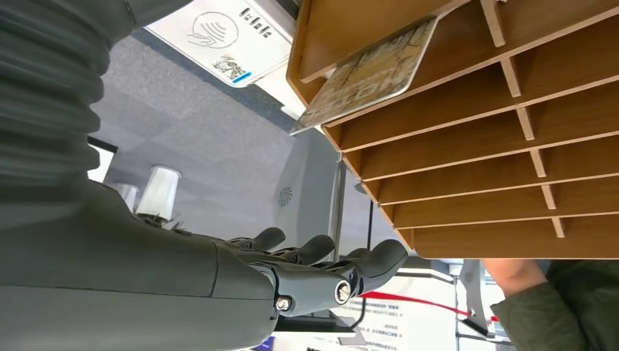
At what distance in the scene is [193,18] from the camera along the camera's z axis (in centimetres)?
19.6

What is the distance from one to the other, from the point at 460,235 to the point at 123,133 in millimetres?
2349

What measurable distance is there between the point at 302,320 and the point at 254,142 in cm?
119.7

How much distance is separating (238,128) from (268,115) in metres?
0.276

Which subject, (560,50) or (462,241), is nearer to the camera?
(560,50)

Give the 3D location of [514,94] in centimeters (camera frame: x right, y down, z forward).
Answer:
(9.3, -3.8, 14.0)

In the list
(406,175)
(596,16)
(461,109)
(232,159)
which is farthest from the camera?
(232,159)

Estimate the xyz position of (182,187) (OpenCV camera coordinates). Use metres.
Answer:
(-1.224, 0.078, 3.044)

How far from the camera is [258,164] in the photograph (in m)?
2.293

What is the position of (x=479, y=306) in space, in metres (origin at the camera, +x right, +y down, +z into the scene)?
(1.493, 1.115, 2.734)

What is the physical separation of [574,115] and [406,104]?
7.8cm

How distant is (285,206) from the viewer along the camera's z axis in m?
1.330

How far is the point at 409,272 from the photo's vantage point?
4.597 m

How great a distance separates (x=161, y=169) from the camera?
2.579m

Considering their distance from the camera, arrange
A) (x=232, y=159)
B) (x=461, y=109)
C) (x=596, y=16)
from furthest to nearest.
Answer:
1. (x=232, y=159)
2. (x=461, y=109)
3. (x=596, y=16)

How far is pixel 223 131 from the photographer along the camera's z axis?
6.265 ft

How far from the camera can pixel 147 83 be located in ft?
5.122

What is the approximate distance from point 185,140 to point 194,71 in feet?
2.517

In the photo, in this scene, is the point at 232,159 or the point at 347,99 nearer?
the point at 347,99

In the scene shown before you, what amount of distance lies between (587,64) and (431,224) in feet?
0.411

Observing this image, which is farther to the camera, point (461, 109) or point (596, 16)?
point (461, 109)

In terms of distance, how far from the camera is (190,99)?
1.640m

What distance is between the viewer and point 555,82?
0.133 m
